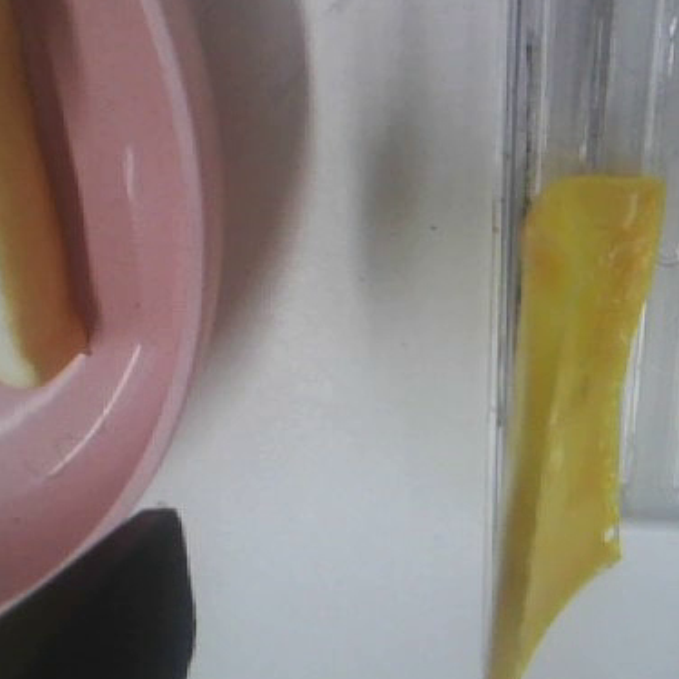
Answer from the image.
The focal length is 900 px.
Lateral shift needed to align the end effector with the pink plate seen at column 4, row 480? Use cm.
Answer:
9.8 cm to the left
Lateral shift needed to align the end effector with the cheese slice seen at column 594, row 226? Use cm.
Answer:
2.6 cm to the right
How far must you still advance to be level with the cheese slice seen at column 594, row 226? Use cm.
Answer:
About 6.5 cm
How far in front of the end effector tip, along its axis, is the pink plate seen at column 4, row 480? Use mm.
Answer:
About 74 mm
